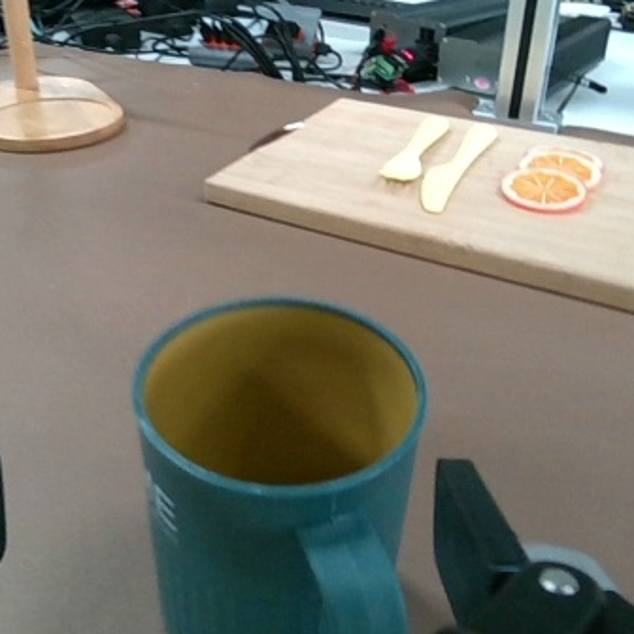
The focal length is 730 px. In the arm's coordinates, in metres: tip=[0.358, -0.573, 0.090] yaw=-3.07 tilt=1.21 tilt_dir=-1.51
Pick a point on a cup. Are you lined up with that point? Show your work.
Cup: pixel (282, 404)
Spot straight below the gripper: (219, 527)
Error right in the picture ≈ 0.016 m
Error up in the picture ≈ 0.066 m
Picture right, in the arm's axes = (cos(yaw), sin(yaw)) = (cos(-3.07), sin(-3.07)) = (-0.997, -0.072)
Picture up, in the arm's axes = (-sin(yaw), cos(yaw)) = (0.072, -0.997)
Move = error right * picture right + error up * picture up = 0.016 * (-0.997, -0.072) + 0.066 * (0.072, -0.997) = (-0.011, -0.067) m
New position = tip + move = (0.358, -0.573) + (-0.011, -0.067) = (0.347, -0.640) m
Length of the move = sqrt((-0.011)^2 + (-0.067)^2) = 0.068 m
Lined up (within 0.02 m)? 0.068 >= 0.02, so no
